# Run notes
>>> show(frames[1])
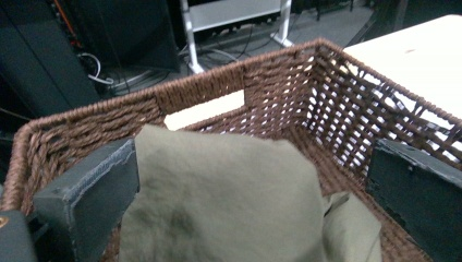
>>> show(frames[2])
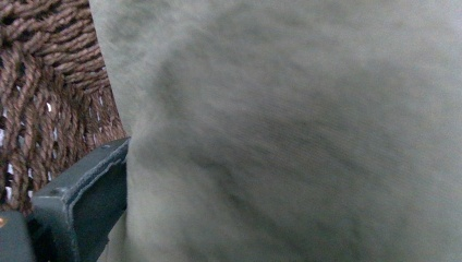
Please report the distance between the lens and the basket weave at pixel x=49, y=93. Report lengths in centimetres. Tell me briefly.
Close to 14.3 cm.
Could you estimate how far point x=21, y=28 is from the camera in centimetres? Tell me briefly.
Maybe 12.6 cm.
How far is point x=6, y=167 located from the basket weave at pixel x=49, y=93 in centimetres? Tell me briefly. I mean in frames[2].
That's roughly 6.0 cm.
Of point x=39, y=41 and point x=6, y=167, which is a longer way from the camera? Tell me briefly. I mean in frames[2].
Point x=39, y=41 sits farther back.
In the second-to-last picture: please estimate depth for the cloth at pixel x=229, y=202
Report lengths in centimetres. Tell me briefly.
Around 10.0 cm.
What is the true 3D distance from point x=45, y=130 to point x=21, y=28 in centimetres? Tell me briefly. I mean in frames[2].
I'd say 5.5 cm.
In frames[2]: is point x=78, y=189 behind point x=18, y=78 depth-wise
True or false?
False
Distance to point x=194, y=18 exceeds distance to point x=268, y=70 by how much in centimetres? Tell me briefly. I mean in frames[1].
127.4 cm.
